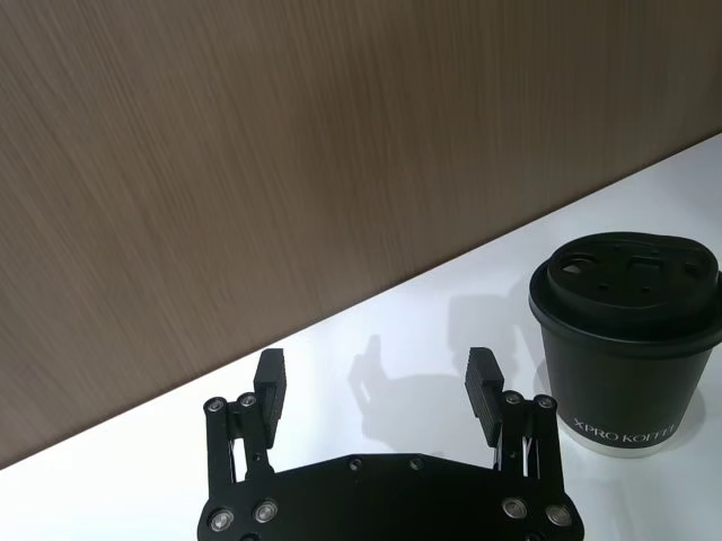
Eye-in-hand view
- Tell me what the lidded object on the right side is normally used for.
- It is normally used for holding and drinking a beverage such as coffee.
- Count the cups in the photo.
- There is one cup in the photo.
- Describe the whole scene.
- A black gripper with two open jaws reaches in from the bottom over a white surface. A dark lidded cup with pale lettering stands on the right, and a brown panel with a wood-like grain rises behind the surface. Soft shadows fall on the white area between the gripper and the panel.
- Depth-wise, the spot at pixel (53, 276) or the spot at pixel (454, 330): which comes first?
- The spot at pixel (53, 276).
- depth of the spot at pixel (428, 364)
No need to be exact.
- 14 inches.
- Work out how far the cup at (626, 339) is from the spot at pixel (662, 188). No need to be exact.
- 16 inches.
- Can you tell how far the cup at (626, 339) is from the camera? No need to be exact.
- 7 inches.
